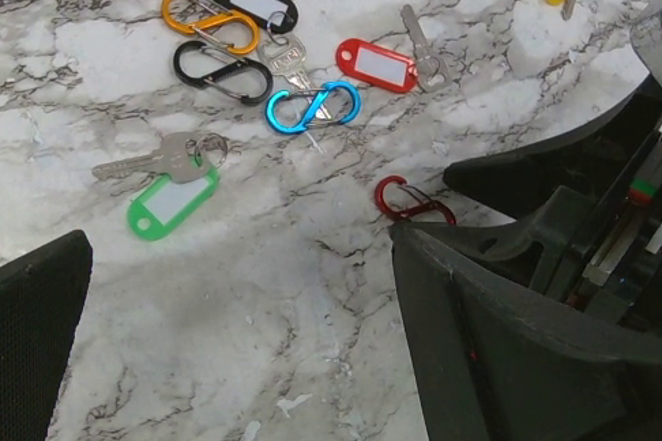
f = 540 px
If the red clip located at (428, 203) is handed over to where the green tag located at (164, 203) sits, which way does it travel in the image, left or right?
left
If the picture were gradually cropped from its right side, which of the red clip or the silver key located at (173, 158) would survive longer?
the silver key
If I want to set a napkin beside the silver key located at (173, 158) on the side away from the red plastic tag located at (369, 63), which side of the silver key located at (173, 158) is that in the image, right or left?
left
